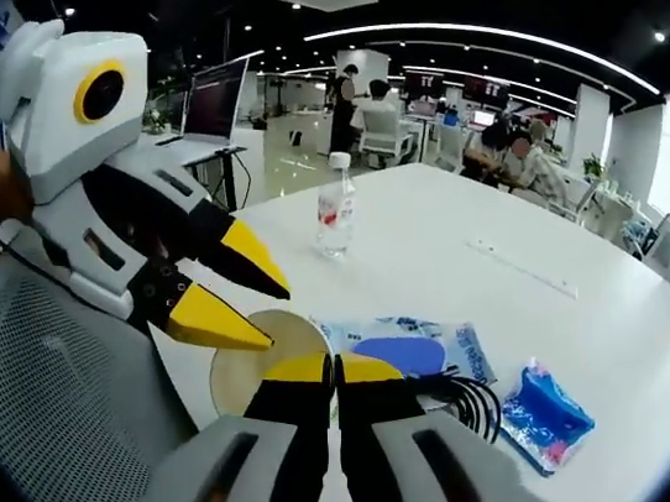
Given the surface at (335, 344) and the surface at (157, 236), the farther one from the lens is the surface at (335, 344).
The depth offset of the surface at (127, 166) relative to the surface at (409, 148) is -302 cm.
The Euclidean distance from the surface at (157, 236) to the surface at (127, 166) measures 4 cm.
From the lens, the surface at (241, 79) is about 53 cm away.
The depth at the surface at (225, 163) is 81 cm.
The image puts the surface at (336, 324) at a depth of 33 cm.
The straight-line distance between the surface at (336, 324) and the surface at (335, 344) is 4 cm.
